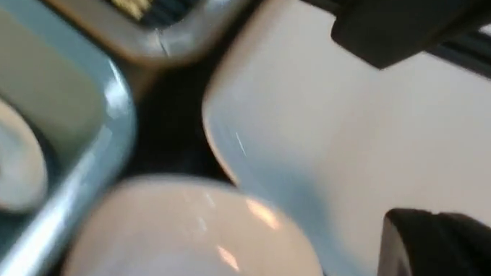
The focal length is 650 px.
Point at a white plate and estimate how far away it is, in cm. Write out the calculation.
Pixel: (194, 264)
Edge pixels: (69, 256), (315, 256)
Size in pixels = 315 - 69 = 246 px
True size ≈ 11.9 cm
Distance = focal length * true size / size in pixels = 650 * 11.9 / 246 = 31.4 cm
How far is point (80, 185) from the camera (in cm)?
25.5
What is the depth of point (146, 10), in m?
0.372
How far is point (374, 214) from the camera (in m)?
0.354
